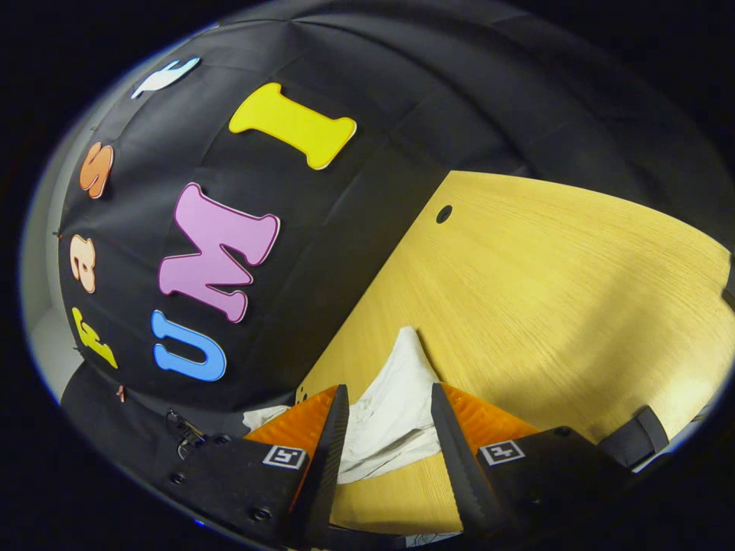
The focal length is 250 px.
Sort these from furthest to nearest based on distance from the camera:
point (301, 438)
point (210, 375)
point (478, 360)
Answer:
1. point (210, 375)
2. point (478, 360)
3. point (301, 438)

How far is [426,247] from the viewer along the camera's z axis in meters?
0.586

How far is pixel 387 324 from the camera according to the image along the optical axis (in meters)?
0.568

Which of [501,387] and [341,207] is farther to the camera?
[341,207]

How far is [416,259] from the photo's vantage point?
1.978 feet

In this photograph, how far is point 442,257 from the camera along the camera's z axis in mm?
502

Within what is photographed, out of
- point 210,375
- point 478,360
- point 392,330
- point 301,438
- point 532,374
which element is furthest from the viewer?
point 210,375

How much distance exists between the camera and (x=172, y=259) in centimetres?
56.2

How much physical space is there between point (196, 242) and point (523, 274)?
2.498 ft

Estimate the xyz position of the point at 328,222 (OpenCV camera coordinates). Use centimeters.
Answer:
(-11.1, -16.9, 66.8)

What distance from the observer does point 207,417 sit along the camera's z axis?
0.810 meters

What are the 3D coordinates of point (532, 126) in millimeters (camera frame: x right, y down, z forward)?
(444, -472, 438)

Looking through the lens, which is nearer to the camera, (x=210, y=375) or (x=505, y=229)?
(x=505, y=229)

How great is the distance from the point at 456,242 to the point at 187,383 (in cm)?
115.6

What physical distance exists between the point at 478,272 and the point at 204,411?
1.281 meters

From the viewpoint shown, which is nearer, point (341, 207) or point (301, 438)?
point (301, 438)

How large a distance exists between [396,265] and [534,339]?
49.7 centimetres

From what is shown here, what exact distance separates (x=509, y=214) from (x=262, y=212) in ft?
1.907

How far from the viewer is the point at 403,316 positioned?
52.5 cm

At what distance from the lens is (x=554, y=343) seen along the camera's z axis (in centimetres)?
19.8

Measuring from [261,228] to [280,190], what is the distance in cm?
12.6

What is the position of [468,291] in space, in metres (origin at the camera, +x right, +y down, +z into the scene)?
(0.164, 0.028, 0.374)

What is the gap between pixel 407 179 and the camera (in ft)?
2.195
